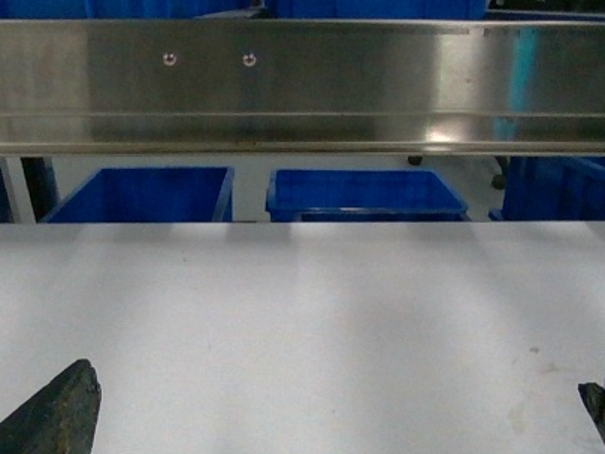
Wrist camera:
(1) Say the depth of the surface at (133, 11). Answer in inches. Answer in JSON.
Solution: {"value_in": 17.4}
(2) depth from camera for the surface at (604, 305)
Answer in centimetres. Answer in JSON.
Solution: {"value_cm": 44.6}
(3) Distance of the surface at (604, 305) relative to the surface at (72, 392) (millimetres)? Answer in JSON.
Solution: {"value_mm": 442}
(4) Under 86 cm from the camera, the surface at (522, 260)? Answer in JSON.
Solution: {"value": true}
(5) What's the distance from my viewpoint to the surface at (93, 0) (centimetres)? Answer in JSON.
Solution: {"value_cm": 42.1}
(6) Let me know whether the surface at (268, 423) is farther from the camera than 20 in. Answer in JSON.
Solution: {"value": false}
